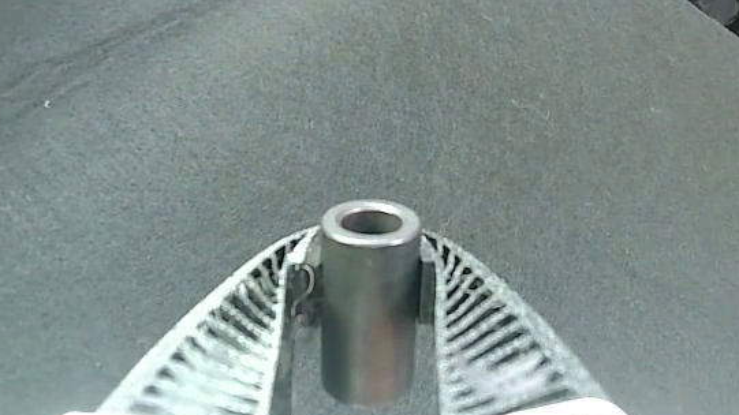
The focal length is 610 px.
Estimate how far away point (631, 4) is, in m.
0.37
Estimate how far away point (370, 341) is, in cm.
12.2
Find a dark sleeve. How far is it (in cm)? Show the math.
Position in the image: (368, 324)
Endpoints: (318, 300), (419, 304)
Size in pixels = √((419 − 318)² + (304 − 300)²) = 101 px
Physical size ≈ 2.0 cm
Distance from the camera = focal length × physical size / size in pixels = 610 × 2.0 / 101 = 12.1 cm
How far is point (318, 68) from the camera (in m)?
0.27
